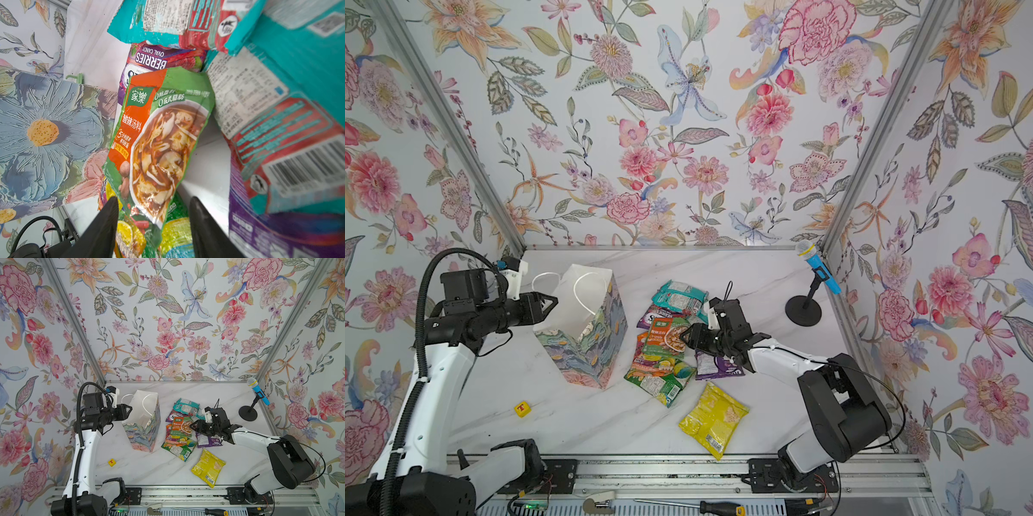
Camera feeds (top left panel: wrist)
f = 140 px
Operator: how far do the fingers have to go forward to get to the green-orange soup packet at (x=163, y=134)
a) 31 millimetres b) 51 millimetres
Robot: b) 51 millimetres
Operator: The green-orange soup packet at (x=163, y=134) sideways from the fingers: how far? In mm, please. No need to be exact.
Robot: 12 millimetres right.
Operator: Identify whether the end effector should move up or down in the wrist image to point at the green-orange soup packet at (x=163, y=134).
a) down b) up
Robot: b) up
